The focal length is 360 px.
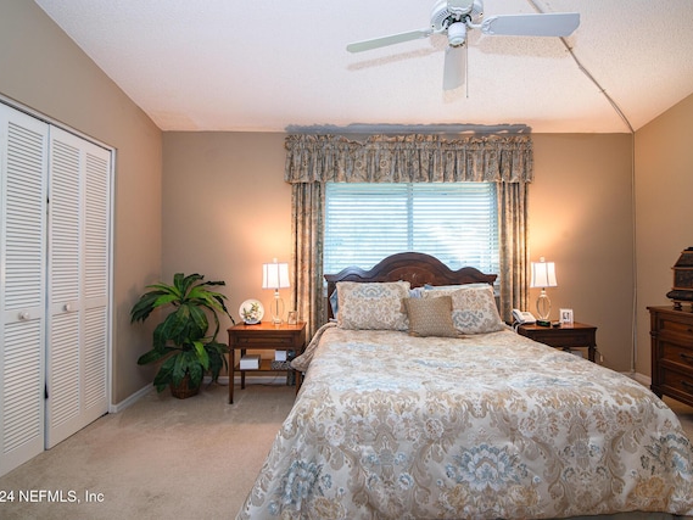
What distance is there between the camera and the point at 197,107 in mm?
3475

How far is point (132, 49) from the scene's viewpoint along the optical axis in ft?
8.80

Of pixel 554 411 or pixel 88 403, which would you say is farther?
pixel 88 403

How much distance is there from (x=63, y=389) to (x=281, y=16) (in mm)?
2933

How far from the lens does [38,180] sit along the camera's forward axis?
2.46 metres

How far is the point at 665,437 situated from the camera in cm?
155

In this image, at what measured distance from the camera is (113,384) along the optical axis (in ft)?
10.4

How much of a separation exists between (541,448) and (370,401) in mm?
748

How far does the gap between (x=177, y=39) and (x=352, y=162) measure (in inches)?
73.8

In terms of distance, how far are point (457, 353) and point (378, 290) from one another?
3.59ft

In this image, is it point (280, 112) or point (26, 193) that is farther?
point (280, 112)

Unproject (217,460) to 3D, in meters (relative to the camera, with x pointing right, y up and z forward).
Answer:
(-0.82, -1.28, 2.34)

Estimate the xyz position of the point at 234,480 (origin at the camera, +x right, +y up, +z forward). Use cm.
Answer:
(-64, -127, 212)

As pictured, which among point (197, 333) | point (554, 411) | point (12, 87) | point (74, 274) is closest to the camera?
point (554, 411)

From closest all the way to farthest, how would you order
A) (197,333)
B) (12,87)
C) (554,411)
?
(554,411)
(12,87)
(197,333)

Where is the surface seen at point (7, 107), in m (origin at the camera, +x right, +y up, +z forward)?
(-2.00, 0.90, 2.23)

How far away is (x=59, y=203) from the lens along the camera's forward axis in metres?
2.62

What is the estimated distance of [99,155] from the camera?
302cm

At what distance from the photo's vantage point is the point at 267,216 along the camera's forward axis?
13.0 feet

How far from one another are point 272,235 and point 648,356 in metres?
4.15

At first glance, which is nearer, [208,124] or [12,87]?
[12,87]

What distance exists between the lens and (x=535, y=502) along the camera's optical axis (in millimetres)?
1481

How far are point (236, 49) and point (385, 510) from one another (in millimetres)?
2923
